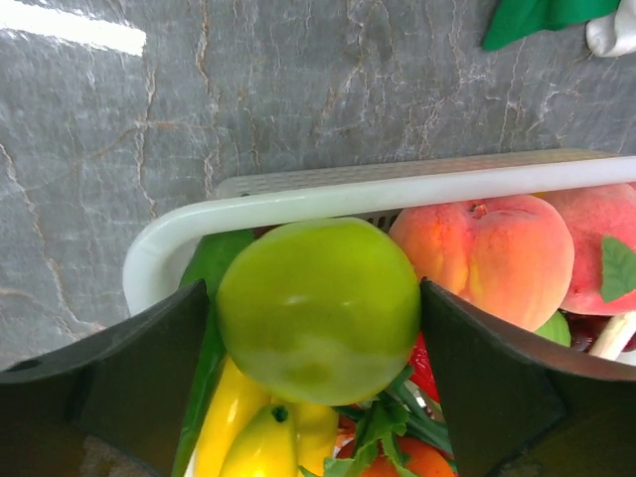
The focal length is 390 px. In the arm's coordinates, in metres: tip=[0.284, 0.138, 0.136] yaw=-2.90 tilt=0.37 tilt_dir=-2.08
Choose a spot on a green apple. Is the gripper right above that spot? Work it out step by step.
Green apple: pixel (318, 293)
Going straight down, the gripper lands at: (311, 293)
Offset right in the picture ≈ -0.003 m
Offset up in the picture ≈ 0.019 m
Picture right, in the arm's axes = (cos(yaw), sin(yaw)) = (cos(-2.90), sin(-2.90)) = (-0.971, -0.239)
Picture up, in the arm's axes = (-sin(yaw), cos(yaw)) = (0.239, -0.971)
Move = offset right × picture right + offset up × picture up = -0.003 × (-0.971, -0.239) + 0.019 × (0.239, -0.971) = (0.007, -0.018) m
New position = tip + move = (0.284, 0.138) + (0.007, -0.018) = (0.291, 0.120) m
Distance to move = √(0.007² + (-0.018)²) = 0.019 m
Lined up (within 0.02 m)? 0.019 < 0.02, so yes
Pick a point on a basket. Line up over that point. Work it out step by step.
Basket: pixel (397, 194)
Going straight down, the gripper lands at: (311, 293)
Offset right in the picture ≈ 0.042 m
Offset up in the picture ≈ 0.027 m
Picture right, in the arm's axes = (cos(yaw), sin(yaw)) = (cos(-2.90), sin(-2.90)) = (-0.971, -0.239)
Picture up, in the arm's axes = (-sin(yaw), cos(yaw)) = (0.239, -0.971)
Move = offset right × picture right + offset up × picture up = 0.042 × (-0.971, -0.239) + 0.027 × (0.239, -0.971) = (-0.034, -0.036) m
New position = tip + move = (0.284, 0.138) + (-0.034, -0.036) = (0.250, 0.102) m
Distance to move = √((-0.034)² + (-0.036)²) = 0.050 m
Lined up before moving (within 0.02 m)? 0.050 ≥ 0.02, so no
